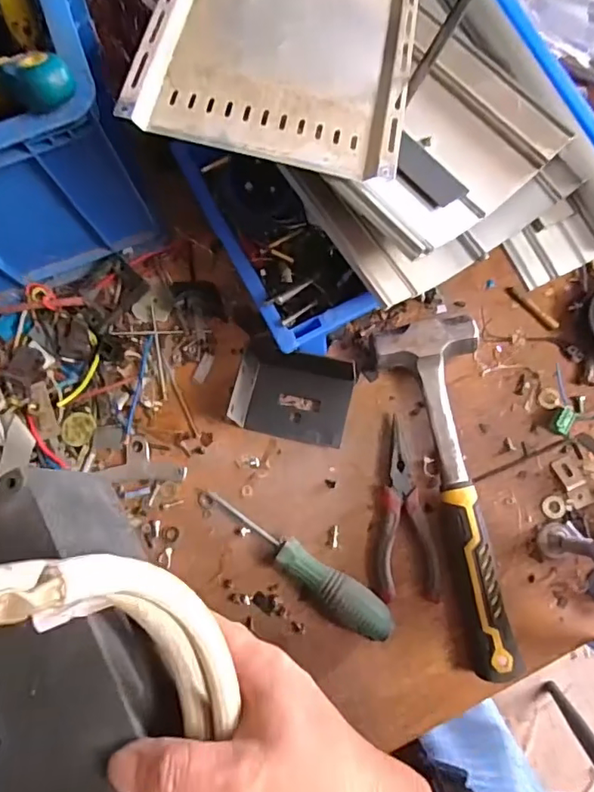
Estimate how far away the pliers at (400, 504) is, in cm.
46.2
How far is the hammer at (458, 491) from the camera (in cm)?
45.9
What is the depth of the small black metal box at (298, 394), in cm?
47.5
